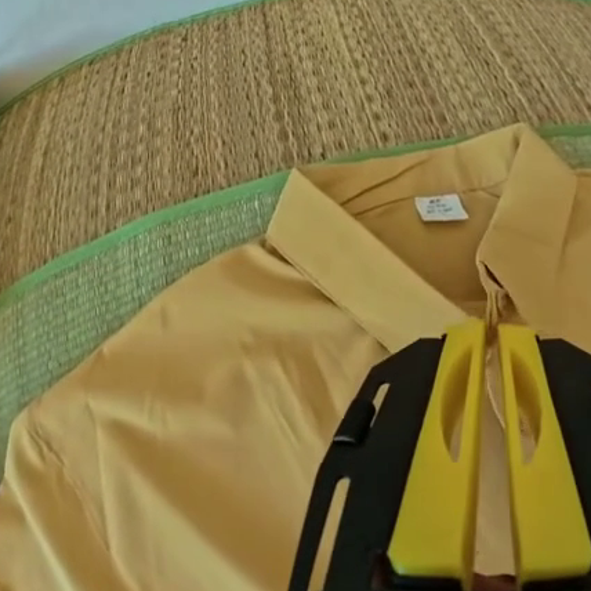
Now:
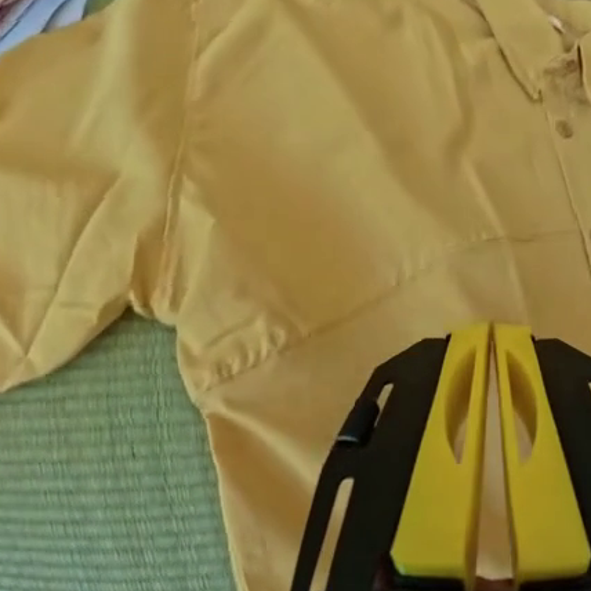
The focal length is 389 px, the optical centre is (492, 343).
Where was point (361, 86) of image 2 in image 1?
[249, 532]
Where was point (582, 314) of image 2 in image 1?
out of view
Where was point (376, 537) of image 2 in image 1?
on the gripper
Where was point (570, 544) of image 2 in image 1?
on the gripper
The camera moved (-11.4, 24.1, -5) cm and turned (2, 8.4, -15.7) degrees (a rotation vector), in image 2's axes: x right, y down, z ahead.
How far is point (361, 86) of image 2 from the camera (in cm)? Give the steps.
Match in image 1: (249, 532)
Lens distortion: too large to triangulate
Depth ~ 21.5 cm
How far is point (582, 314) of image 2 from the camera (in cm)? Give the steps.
Match in image 1: out of view, so can't triangulate
Depth ~ 27.6 cm
